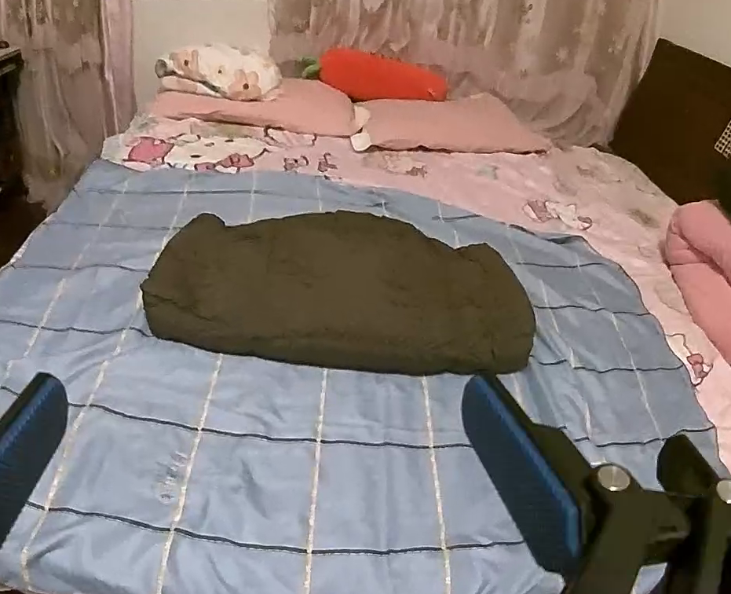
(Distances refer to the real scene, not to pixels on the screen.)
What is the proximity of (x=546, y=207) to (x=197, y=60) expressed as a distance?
116.8cm

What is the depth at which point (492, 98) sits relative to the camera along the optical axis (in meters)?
1.786

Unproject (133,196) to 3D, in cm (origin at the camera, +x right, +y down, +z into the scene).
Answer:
(-53.3, -22.9, 100.4)

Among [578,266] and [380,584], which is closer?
[380,584]

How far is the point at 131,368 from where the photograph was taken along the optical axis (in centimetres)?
62.7

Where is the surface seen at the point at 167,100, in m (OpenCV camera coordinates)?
(-0.634, -0.641, 1.389)

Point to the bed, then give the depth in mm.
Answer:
(419, 163), 1403 mm

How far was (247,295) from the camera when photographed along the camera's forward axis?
691 mm

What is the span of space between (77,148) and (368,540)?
1897 millimetres

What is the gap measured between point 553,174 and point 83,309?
1435mm

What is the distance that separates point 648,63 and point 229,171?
1920 millimetres

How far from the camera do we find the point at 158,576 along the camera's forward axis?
41.4cm

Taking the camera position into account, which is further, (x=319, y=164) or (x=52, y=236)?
(x=319, y=164)

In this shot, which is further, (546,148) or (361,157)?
(546,148)

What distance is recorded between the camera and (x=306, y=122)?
146.2cm

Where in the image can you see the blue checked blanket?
(262,493)

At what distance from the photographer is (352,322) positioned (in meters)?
0.696

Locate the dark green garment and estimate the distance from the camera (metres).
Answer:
(333, 293), 0.717 metres

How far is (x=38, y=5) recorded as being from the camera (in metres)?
1.279

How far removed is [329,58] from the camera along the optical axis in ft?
5.279
